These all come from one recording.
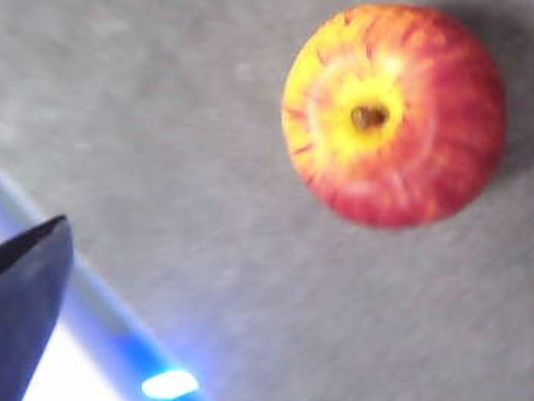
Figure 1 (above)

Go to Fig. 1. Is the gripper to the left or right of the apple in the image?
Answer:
left
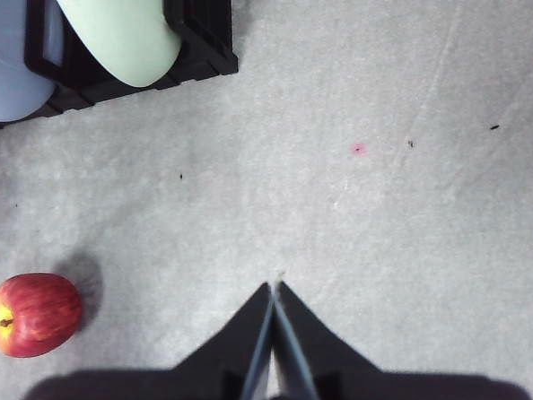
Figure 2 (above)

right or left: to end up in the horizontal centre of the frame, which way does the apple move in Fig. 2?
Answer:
right
